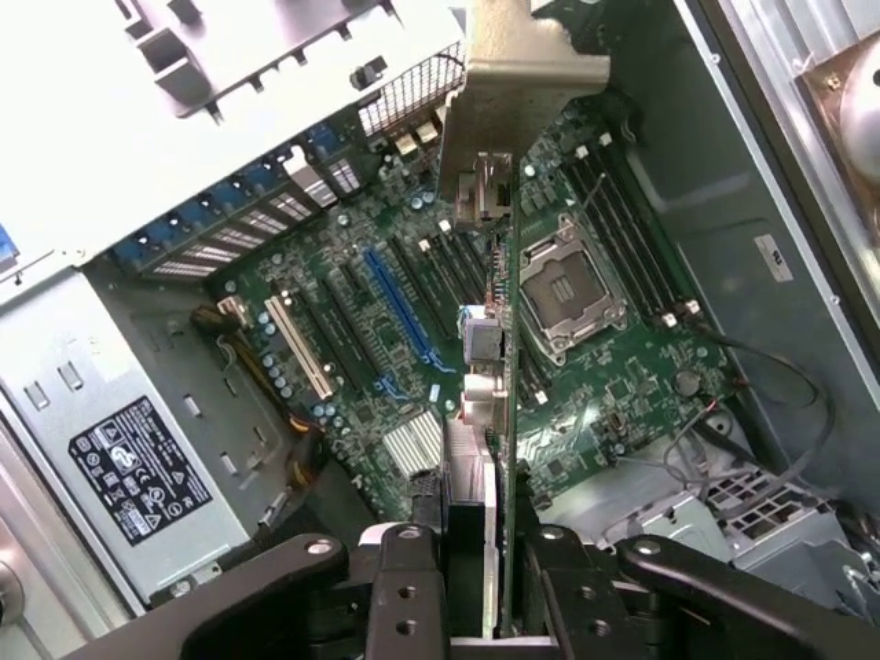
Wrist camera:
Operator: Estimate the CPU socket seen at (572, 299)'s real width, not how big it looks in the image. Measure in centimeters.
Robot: About 7.1 centimeters
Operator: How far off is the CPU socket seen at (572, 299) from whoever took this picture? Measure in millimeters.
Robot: About 422 millimeters
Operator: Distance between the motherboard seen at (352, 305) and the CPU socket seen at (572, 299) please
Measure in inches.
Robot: About 6.7 inches
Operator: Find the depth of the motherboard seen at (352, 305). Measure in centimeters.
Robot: About 41.9 centimeters
